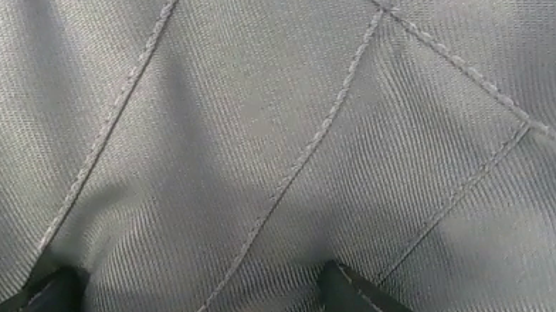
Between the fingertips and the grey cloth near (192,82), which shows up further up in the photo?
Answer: the grey cloth near (192,82)
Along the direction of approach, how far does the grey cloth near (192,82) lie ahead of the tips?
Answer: 2.7cm
